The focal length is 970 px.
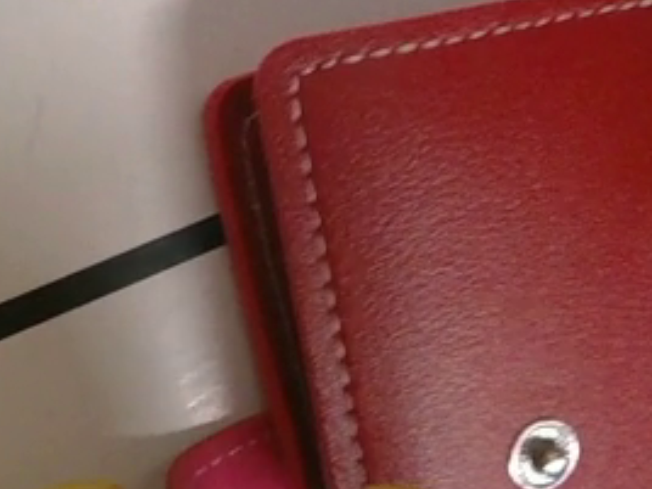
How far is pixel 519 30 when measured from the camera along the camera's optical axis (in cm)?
11.2

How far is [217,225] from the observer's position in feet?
0.38

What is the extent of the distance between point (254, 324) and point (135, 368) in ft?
0.05

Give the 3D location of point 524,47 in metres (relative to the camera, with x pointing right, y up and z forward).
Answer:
(0.023, 0.023, 0.112)

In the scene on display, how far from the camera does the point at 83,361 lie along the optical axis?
110 mm

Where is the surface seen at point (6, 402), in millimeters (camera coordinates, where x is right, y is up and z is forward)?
(-36, -18, 106)

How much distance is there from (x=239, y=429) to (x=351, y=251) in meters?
0.03

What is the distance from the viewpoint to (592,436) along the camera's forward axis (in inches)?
4.83

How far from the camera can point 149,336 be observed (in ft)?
0.37

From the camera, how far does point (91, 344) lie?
11.0cm

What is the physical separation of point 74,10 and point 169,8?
0.01 metres

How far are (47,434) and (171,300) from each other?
0.068ft

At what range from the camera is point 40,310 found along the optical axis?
0.11 meters

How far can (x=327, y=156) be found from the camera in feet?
0.34

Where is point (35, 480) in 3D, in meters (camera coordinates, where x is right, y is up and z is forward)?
(-0.033, -0.027, 0.109)

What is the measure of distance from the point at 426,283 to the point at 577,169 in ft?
0.08

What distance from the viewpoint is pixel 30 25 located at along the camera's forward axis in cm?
10.1

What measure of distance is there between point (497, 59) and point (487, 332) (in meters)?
0.03
